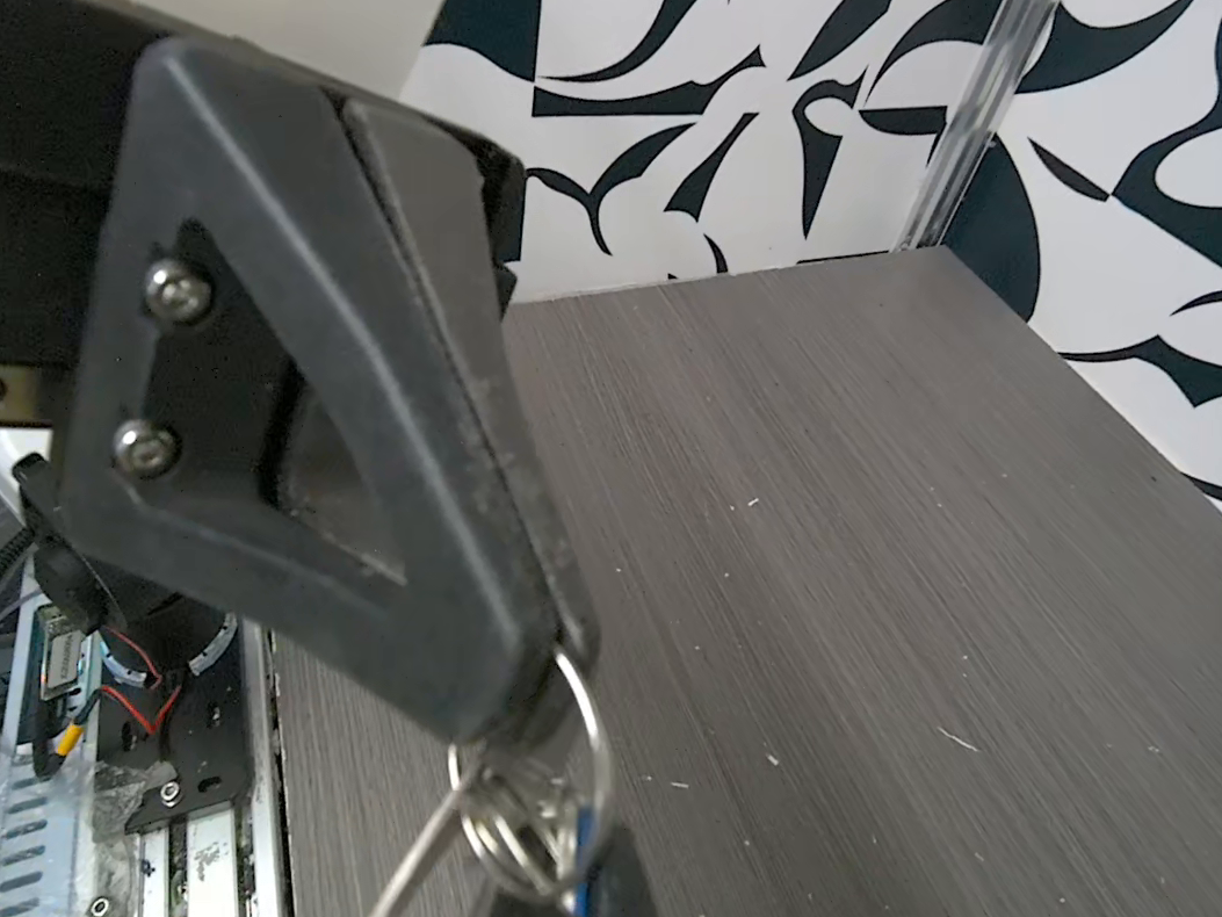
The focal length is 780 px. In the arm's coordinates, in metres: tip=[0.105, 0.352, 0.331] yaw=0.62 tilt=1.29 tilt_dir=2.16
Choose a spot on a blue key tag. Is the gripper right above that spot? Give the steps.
Blue key tag: pixel (576, 879)
Spot straight below the gripper: (559, 864)
Offset right in the picture ≈ 0.000 m
Offset up in the picture ≈ -0.006 m
Picture right, in the arm's axes = (cos(yaw), sin(yaw)) = (cos(0.62), sin(0.62)) = (0.814, 0.581)
Picture up, in the arm's axes = (-sin(yaw), cos(yaw)) = (-0.581, 0.814)
Move = offset right · picture right + offset up · picture up = 0.000 · (0.814, 0.581) + (-0.006) · (-0.581, 0.814) = (0.003, -0.005) m
Target = tip + move = (0.105, 0.352) + (0.003, -0.005) = (0.108, 0.347) m
Distance to move = √(0.003² + (-0.005)²) = 0.006 m
Lined up (within 0.02 m)? 0.006 < 0.02, so yes
